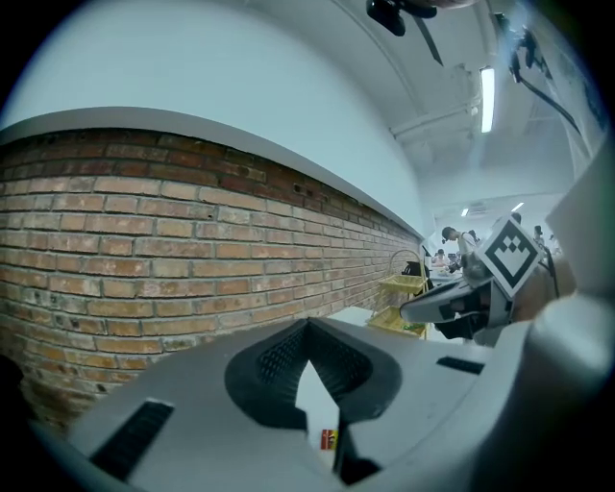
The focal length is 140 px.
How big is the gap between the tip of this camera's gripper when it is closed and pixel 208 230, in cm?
44.2

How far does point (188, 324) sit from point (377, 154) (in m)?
1.531

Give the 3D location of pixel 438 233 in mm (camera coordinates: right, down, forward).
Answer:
(3151, -345, 2755)

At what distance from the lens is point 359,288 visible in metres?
0.943

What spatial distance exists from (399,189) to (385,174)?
0.390m

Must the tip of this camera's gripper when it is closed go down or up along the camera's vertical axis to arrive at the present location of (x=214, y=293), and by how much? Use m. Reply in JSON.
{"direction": "down", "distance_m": 0.092}

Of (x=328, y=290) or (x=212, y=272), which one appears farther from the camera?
(x=328, y=290)

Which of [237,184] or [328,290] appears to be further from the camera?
[328,290]

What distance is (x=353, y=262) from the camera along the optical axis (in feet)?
2.941

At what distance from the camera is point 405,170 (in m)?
1.751

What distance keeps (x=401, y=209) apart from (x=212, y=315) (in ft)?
5.483

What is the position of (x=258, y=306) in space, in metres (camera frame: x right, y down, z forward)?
(-0.173, 0.214, 0.494)

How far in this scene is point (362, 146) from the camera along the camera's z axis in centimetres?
83.9

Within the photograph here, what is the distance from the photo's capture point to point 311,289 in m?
0.660

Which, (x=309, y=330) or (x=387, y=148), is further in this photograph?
(x=387, y=148)

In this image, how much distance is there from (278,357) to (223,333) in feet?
1.556

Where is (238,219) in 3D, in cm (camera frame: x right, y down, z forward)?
(-23.2, -9.6, 46.7)

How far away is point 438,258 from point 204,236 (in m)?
3.882

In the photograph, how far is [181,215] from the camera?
1.146 ft

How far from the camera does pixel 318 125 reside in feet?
1.821

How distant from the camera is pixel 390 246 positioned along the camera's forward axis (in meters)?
1.401

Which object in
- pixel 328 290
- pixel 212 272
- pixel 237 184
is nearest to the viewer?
pixel 212 272

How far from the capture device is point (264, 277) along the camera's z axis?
0.518 m

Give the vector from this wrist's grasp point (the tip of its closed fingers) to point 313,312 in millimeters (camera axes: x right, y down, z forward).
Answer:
(27, 261, 551)

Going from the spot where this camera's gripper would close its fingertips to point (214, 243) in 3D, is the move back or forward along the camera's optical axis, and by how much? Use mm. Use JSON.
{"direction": "forward", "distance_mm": 304}

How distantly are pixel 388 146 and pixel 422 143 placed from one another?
1.539m

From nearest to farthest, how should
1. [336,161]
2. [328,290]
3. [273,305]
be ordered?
[273,305] < [336,161] < [328,290]
